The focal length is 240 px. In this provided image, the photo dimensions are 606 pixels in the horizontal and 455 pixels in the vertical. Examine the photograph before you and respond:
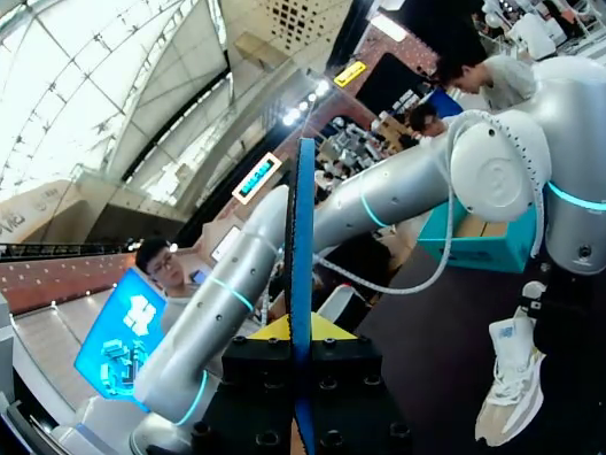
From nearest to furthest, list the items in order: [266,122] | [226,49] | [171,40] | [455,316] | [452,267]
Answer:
[455,316] → [452,267] → [171,40] → [226,49] → [266,122]

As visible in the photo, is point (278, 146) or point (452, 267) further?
point (278, 146)

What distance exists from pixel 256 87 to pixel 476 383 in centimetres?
716.8

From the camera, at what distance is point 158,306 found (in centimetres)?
121.0

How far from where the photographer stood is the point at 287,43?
512.6 centimetres

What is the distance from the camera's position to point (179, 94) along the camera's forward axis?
4.639 m

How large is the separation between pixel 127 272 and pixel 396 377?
1490 millimetres

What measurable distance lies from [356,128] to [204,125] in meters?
4.261

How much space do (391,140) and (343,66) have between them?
2860 mm

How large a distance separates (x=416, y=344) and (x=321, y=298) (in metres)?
0.895

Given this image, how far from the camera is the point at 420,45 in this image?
451.8 cm

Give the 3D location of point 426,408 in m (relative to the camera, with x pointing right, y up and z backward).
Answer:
(0.288, -0.424, -0.392)

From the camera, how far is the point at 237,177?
7.449 metres

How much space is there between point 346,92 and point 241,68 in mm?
3004

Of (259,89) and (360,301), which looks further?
(259,89)

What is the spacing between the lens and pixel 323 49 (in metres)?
5.355

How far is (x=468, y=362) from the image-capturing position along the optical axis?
394 millimetres

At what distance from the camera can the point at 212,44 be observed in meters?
4.246

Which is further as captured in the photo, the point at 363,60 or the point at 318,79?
the point at 318,79

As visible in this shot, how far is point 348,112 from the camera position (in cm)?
619.6

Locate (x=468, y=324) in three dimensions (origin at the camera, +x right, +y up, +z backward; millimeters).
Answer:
(423, -249, -475)

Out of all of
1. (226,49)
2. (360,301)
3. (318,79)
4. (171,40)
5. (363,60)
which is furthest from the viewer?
(318,79)

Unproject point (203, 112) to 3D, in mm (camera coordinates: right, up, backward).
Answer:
(-2683, 3111, -5609)
